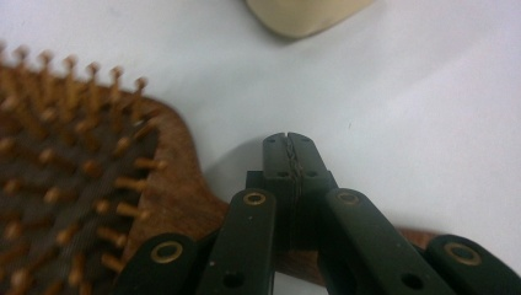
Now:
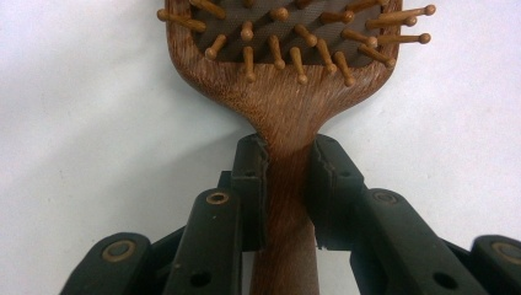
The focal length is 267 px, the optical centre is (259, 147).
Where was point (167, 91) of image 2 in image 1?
out of view
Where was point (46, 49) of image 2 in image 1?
out of view
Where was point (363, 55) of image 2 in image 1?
moved
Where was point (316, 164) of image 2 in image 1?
on the gripper
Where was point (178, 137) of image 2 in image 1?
out of view
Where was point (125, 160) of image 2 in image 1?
out of view
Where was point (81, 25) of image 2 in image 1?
out of view
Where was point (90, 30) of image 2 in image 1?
out of view
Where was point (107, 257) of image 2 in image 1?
on the gripper
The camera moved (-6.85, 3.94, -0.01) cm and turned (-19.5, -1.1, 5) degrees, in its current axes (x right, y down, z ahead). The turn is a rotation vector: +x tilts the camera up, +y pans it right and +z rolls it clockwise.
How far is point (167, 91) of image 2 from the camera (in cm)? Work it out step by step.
Same point in image 1: out of view, so can't triangulate
Estimated depth ~ 10.2 cm
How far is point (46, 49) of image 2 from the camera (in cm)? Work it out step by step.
Same point in image 1: out of view, so can't triangulate
Estimated depth ~ 9.8 cm
